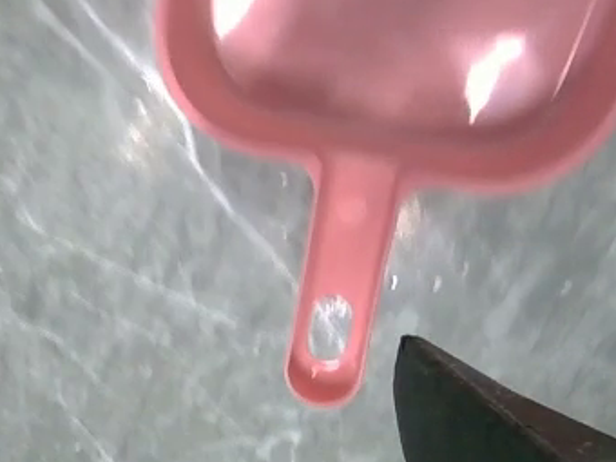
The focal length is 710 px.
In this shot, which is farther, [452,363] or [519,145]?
[519,145]

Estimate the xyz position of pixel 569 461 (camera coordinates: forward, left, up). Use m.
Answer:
(0.087, -0.031, -0.027)

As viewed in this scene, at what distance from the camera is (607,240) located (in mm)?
257

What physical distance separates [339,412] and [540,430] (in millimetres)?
207

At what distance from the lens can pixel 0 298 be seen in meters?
0.292

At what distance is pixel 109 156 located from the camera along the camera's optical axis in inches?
10.30

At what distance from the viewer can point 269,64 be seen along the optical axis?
24.3 cm

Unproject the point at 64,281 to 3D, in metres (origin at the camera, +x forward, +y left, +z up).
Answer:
(0.285, 0.102, -0.021)

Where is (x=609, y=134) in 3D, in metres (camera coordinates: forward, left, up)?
(0.242, -0.096, 0.031)

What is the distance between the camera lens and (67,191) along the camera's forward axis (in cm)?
26.9

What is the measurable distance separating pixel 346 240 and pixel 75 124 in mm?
110

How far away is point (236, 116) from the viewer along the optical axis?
9.66 inches

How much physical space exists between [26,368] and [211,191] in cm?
12.7

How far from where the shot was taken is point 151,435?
0.313m

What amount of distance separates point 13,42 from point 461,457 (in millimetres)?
215

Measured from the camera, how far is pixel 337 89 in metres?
0.245

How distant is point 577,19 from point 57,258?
205mm

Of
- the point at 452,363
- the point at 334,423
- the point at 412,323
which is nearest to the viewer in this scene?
the point at 452,363

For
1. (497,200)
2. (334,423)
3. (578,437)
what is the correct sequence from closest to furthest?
1. (578,437)
2. (497,200)
3. (334,423)

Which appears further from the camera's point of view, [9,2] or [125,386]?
[125,386]

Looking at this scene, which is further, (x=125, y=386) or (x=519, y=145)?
(x=125, y=386)

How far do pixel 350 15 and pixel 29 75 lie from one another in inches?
4.59

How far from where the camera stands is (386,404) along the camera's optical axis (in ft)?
0.963
